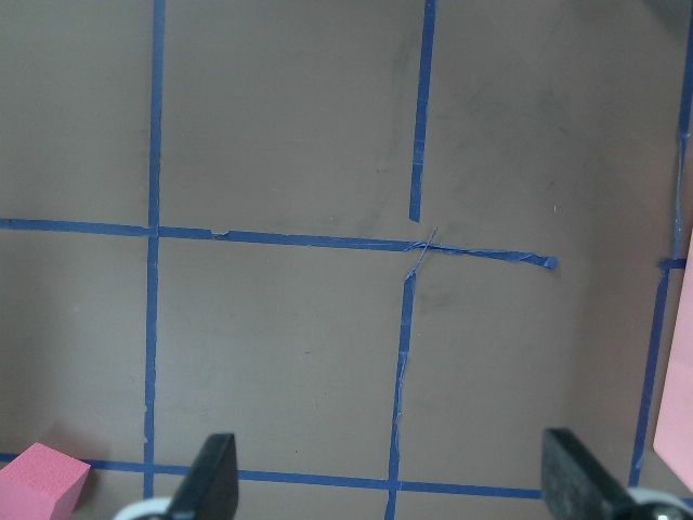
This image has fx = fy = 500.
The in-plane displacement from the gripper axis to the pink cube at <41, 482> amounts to 0.29 metres left and 0.17 metres down.
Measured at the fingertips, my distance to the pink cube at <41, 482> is 0.43 metres.
